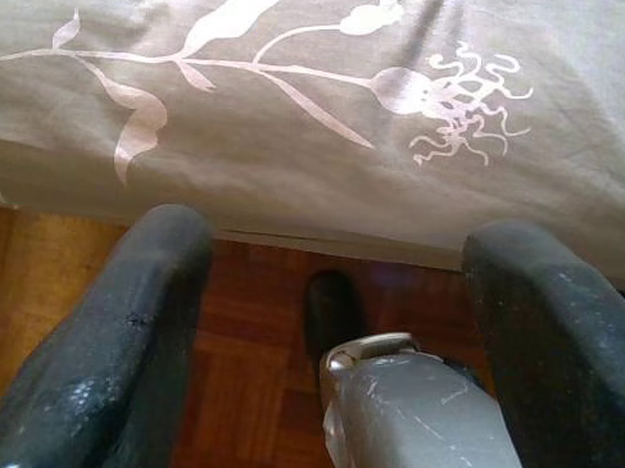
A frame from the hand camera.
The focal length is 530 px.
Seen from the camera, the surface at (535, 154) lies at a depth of 23.3 centimetres.
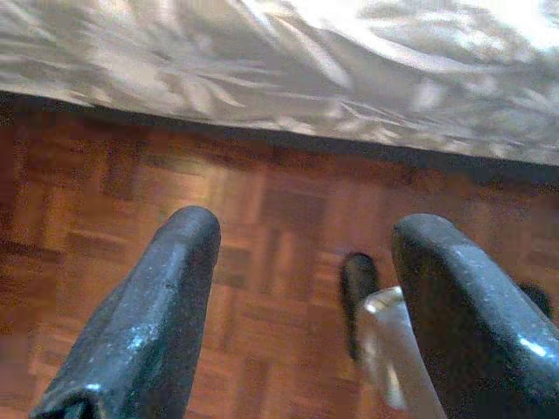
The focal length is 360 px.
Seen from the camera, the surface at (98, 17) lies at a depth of 32.8 centimetres.
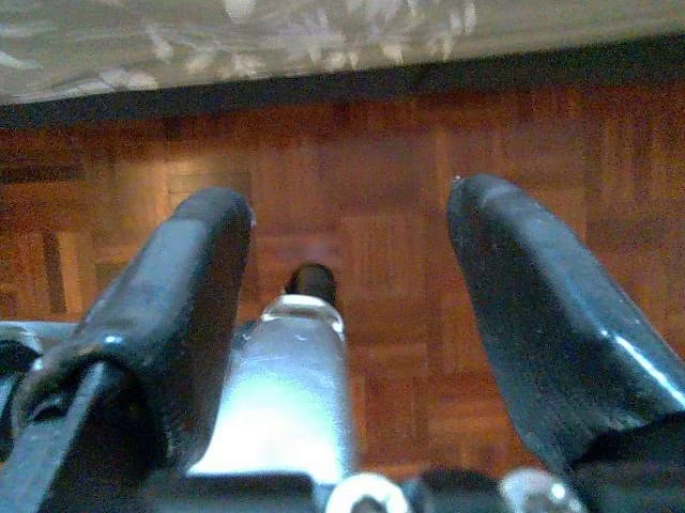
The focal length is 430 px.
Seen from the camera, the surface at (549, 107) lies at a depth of 65.8 centimetres.
